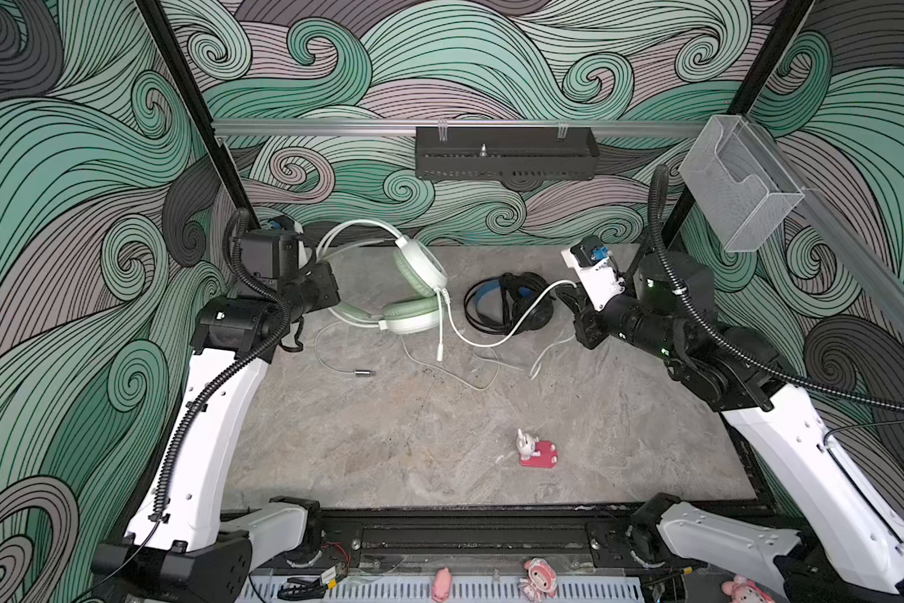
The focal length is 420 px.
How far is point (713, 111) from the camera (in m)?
0.977
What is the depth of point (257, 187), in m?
1.134
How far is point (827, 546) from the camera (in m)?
0.398
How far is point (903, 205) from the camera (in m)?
0.628
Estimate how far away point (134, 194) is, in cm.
76.4
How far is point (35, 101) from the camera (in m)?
0.579
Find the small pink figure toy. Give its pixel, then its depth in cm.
(442, 583), 70.5 cm
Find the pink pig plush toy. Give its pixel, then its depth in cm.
(745, 592), 67.5 cm
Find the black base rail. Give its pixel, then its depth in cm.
(616, 529), 75.9 cm
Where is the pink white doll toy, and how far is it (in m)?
(539, 582), 0.685 m
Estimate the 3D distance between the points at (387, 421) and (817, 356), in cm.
83.7
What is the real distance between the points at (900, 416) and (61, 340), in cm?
125.9
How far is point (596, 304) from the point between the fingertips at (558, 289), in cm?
10.6
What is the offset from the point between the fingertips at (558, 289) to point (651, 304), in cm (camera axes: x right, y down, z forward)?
5.1, 1.3, -18.4
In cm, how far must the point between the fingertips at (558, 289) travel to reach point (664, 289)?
21.3
